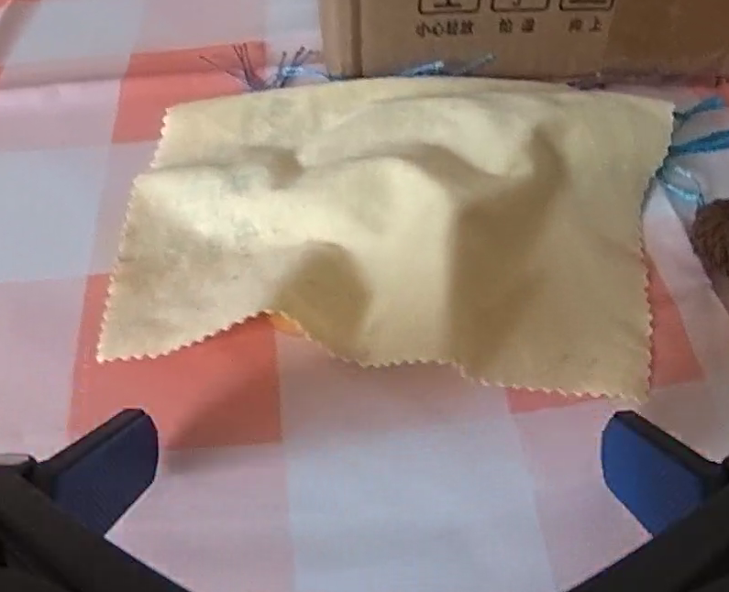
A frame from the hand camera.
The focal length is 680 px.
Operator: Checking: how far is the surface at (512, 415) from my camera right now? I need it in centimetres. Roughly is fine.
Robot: 16 centimetres
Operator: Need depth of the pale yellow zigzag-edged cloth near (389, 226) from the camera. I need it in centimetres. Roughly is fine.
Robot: 17 centimetres
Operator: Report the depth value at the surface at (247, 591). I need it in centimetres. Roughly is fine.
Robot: 14 centimetres
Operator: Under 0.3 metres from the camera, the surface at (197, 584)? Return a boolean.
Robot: true
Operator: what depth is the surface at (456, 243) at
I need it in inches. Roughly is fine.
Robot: 7 inches
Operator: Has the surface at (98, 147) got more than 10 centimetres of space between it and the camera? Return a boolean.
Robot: true
